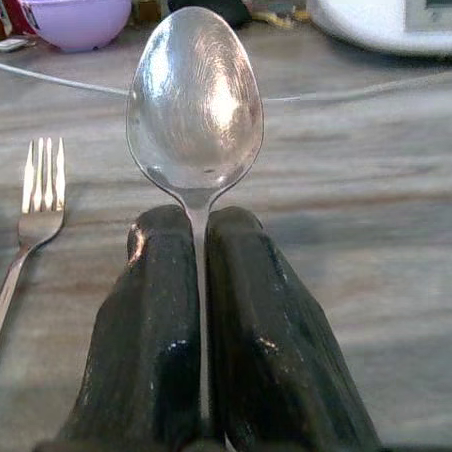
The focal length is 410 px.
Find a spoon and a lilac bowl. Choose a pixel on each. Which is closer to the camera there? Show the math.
Spoon: pixel (195, 109), depth ≈ 12.1 cm
Lilac bowl: pixel (79, 17), depth ≈ 45.8 cm
Compare the depths: 12.1 < 45.8
Closer to the camera: spoon
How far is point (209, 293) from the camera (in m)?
0.080
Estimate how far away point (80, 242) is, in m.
0.189
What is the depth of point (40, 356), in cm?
13.9
